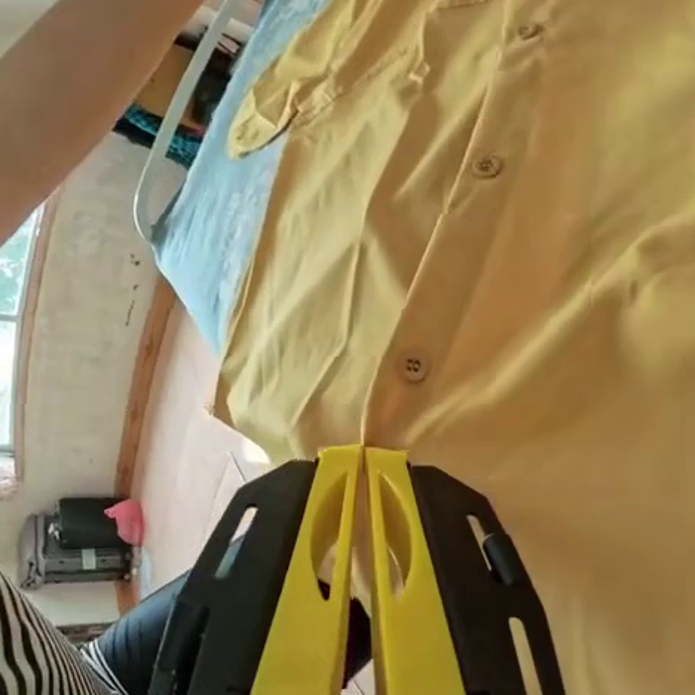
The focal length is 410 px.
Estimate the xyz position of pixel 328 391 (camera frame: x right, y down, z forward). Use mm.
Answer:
(-13, 29, 279)

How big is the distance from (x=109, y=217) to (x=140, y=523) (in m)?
2.045

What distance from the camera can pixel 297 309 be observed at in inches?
13.60

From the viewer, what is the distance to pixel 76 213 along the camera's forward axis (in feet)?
7.476

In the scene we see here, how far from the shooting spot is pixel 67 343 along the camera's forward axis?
2.499 metres

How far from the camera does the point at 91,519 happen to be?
2564mm

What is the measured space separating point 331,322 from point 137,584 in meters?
3.115

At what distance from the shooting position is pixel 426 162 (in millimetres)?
276

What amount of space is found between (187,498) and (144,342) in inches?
52.35

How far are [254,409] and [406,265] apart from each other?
0.578 feet

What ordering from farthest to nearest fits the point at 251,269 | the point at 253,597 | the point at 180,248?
the point at 180,248 > the point at 251,269 > the point at 253,597

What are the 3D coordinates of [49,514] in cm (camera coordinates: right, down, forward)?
(-242.2, 117.3, 264.7)

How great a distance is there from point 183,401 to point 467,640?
2.434 meters

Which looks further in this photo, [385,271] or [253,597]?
[385,271]

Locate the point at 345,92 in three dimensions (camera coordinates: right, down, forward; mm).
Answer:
(-4, -262, 396)

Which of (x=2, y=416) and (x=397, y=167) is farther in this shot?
(x=2, y=416)

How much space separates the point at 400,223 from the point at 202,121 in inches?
81.63

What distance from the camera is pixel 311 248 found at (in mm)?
366

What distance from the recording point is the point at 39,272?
227.1cm

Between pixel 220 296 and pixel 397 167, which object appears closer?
pixel 397 167

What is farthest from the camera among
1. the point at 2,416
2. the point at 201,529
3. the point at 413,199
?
the point at 2,416

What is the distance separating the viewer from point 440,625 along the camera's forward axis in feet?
0.198

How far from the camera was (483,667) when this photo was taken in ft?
0.170
